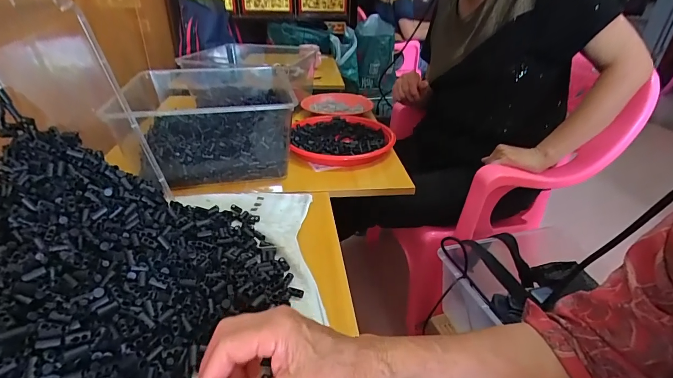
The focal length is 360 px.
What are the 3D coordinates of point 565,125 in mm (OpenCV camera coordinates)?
(448, -125, 697)

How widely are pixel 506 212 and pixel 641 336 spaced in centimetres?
59.4

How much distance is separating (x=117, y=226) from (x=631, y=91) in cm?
85.6

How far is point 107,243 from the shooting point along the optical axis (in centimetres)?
38.5

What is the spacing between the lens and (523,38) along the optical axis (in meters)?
0.712

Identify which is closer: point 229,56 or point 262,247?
point 262,247

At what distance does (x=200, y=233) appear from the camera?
45.9cm

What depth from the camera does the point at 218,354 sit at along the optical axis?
264mm

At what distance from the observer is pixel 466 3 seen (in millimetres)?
799

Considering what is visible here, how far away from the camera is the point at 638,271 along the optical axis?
0.281 meters

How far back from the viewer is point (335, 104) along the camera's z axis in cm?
100.7

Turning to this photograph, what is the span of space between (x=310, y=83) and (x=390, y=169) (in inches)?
26.68

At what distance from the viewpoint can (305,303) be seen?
40.8 cm

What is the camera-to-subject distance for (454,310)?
0.701 metres

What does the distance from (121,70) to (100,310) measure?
4.514ft

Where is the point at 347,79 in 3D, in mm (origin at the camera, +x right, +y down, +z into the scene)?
(53, -541, 1752)

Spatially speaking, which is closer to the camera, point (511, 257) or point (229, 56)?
point (511, 257)

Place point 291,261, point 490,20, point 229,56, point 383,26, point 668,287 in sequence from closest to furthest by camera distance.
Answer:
point 668,287, point 291,261, point 490,20, point 229,56, point 383,26

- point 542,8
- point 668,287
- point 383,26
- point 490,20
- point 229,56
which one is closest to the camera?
point 668,287

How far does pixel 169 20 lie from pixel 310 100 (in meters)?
1.177

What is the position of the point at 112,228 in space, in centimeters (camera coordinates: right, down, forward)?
(-25.0, 4.5, 39.7)

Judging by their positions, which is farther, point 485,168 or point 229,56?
point 229,56

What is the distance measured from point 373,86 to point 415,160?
119.3 centimetres
